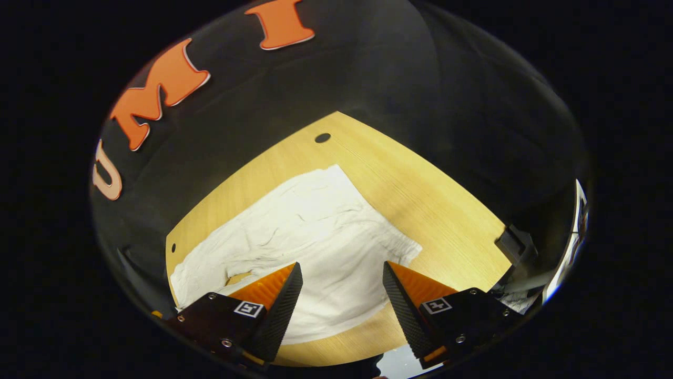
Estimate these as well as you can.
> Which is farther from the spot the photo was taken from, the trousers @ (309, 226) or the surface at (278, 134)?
The surface at (278, 134), it's more distant.
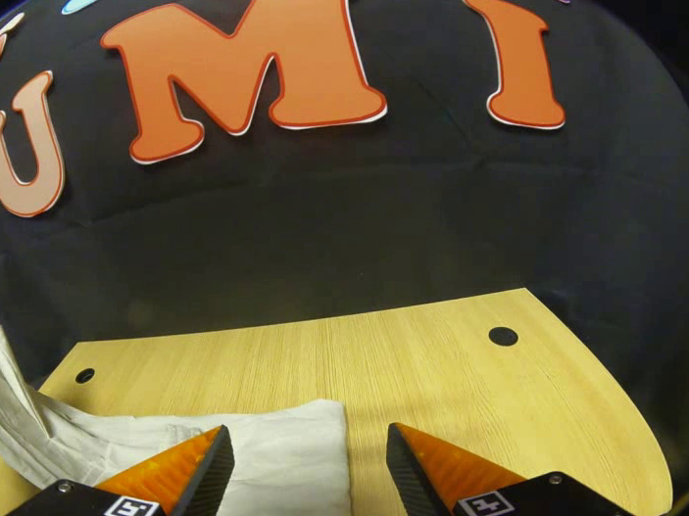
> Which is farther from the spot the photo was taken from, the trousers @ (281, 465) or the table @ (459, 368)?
The table, it's more distant.
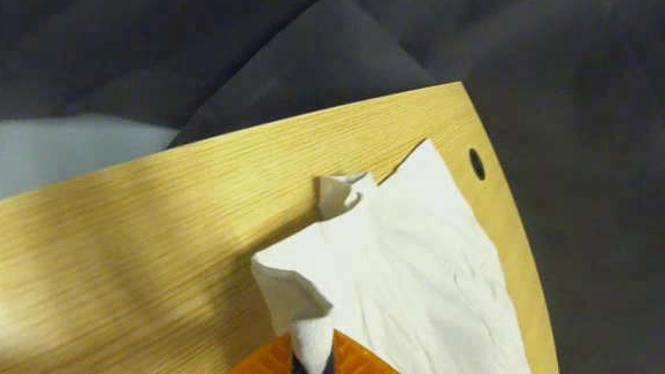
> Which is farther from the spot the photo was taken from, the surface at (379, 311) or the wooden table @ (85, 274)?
The surface at (379, 311), it's more distant.
